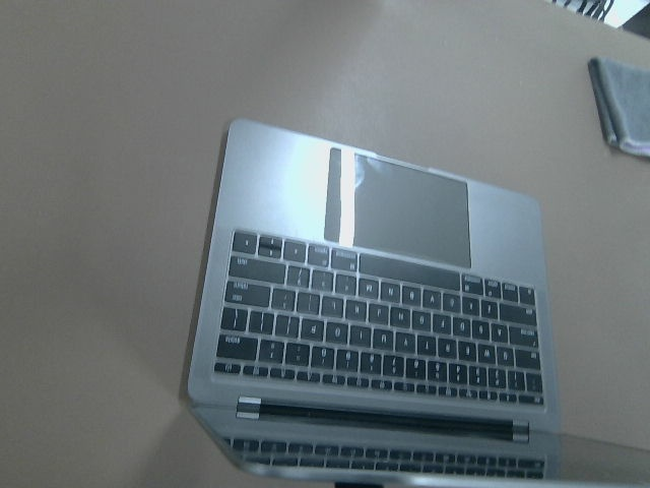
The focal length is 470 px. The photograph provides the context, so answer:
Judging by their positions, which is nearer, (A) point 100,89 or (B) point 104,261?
(B) point 104,261

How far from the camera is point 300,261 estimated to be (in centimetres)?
35.8

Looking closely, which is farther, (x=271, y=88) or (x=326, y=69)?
(x=326, y=69)

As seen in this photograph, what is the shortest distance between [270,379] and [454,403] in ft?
0.483

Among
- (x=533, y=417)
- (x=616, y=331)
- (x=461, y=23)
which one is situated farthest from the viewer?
(x=461, y=23)

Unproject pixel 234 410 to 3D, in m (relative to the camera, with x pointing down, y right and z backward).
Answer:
(0.107, -0.060, -0.309)

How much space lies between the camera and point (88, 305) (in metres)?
0.306

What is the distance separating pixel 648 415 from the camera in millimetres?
444

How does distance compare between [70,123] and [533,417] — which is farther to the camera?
[533,417]

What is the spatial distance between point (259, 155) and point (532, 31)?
0.399m

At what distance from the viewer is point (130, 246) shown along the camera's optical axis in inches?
12.87

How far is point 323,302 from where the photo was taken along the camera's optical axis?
35.5 centimetres

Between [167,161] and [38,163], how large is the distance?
0.277 ft

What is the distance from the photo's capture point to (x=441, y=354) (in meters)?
0.376

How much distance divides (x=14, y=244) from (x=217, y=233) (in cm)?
12.8

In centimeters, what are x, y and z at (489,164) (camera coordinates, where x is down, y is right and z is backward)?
(-8.2, 16.3, -47.1)

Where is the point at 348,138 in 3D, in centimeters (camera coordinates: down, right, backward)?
(-9.6, 2.1, -42.1)

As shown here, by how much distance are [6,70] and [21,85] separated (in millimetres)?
15

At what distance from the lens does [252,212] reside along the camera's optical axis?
0.358m

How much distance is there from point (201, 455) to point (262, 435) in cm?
12.1

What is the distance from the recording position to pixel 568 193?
498mm

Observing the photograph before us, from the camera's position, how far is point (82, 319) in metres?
0.303

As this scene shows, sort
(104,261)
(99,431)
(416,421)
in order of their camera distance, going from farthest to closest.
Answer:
(416,421)
(104,261)
(99,431)
